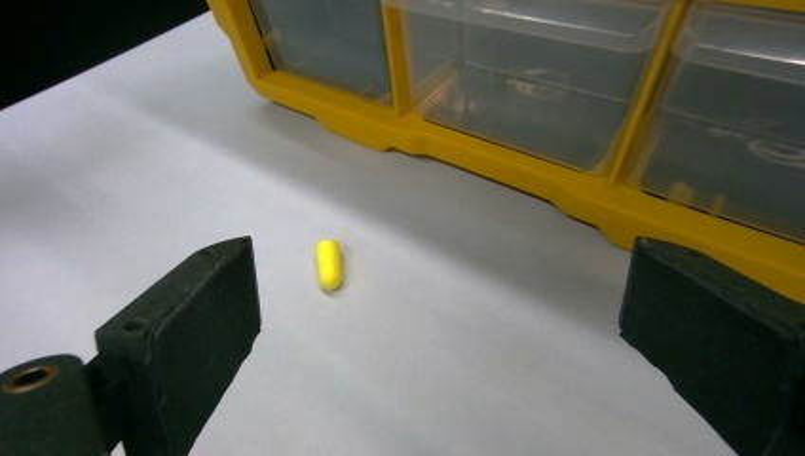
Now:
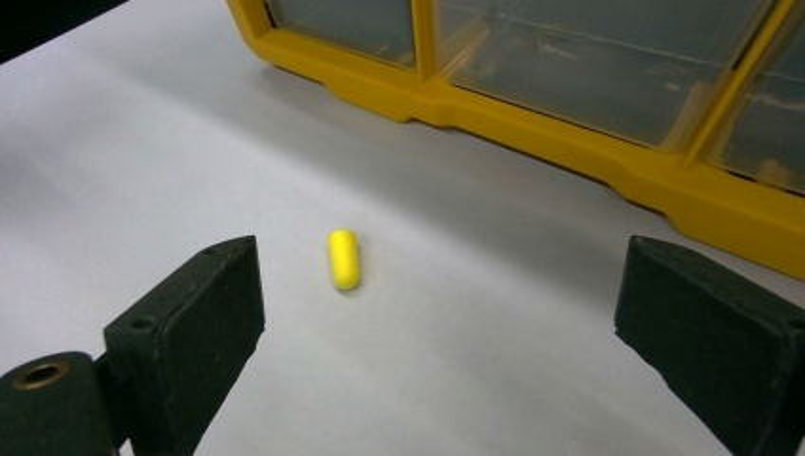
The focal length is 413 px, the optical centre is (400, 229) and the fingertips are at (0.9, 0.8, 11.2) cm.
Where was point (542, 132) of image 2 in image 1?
[497, 159]
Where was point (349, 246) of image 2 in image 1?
[333, 254]
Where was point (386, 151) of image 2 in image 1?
[368, 175]
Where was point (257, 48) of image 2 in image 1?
[258, 87]
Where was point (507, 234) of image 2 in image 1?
[470, 245]
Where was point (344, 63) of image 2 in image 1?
[333, 101]
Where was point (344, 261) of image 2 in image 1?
[329, 266]
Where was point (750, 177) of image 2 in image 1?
[662, 196]
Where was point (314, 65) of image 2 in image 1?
[308, 102]
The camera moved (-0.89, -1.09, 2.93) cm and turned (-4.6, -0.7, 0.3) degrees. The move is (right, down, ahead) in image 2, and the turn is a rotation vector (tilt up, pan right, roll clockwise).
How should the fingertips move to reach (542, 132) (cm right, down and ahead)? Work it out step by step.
In image 1: (497, 159)
Lens distortion: small
Corrected for the turn = (497, 159) rotated by (4.6, 0.7, -0.3) degrees = (504, 124)
Shift in x = 504 - 542 = -38 px
Pixels from centre = 504 - 400 = 104 px
Depth = (focal length * move right - pixels from centre * move ahead) / shift = (413 * (-0.89) - 104 * 2.93) / (-38) = (-367.57 - 304.72) / (-38) = -672.29 / (-38) = 17.7 cm
Right of the camera = (x - centre x) * depth / focal length = (542 - 400) * 17.7 / 413 = 6.1 cm
Down from the camera = (y - centre y) * depth / focal length = (132 - 229) * 17.7 / 413 = -4.2 cm
From the fingertips = (right, down, depth) - fingertips = (6.1, -4.2, 17.7) - (0.9, 0.8, 11.2) = (5.2, -5.0, 6.5) cm
Between the fingers? no
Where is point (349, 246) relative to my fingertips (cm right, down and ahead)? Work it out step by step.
In image 1: (333, 254)
Lens distortion: small
Corrected for the turn = (333, 254) rotated by (4.6, 0.7, -0.3) degrees = (338, 221)
Shift in y = 221 - 246 = -25 px
Pixels from centre = 221 - 229 = -8 px
Depth = (focal length * move down - pixels from centre * move ahead) / shift = (413 * (-1.09) - (-8) * 2.93) / (-25) = (-450.17 - (-23.44)) / (-25) = -426.73 / (-25) = 17.1 cm
Right of the camera = (x - centre x) * depth / focal length = (349 - 400) * 17.1 / 413 = -2.1 cm
Down from the camera = (y - centre y) * depth / focal length = (246 - 229) * 17.1 / 413 = 0.7 cm
From the fingertips = (right, down, depth) - fingertips = (-2.1, 0.7, 17.1) - (0.9, 0.8, 11.2) = (-3.0, -0.1, 5.9) cm
Between the fingers? no
